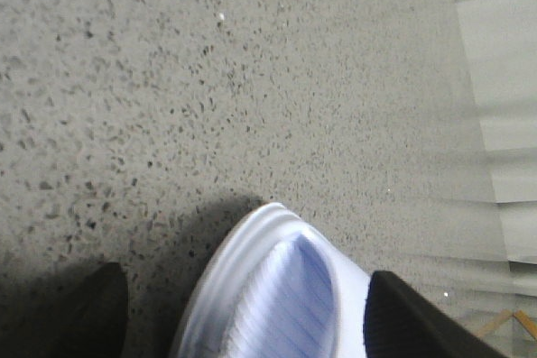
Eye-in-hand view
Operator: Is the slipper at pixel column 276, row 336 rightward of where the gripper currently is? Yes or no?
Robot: yes
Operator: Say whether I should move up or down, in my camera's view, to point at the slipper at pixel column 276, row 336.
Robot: down
